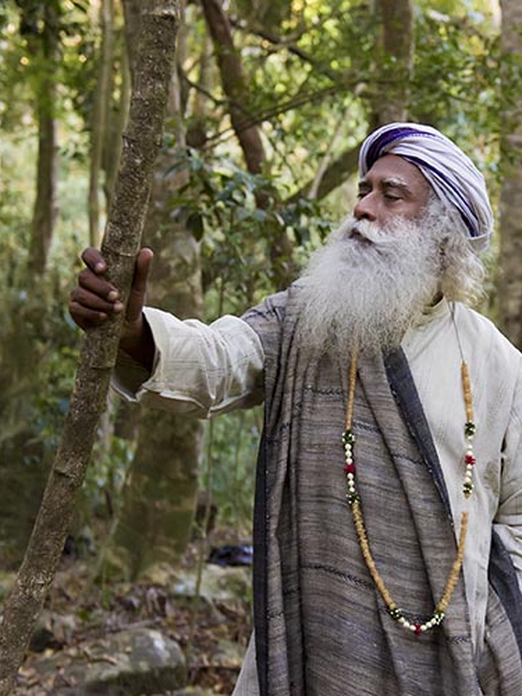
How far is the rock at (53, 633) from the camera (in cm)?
490.4
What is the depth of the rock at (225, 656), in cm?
496.5
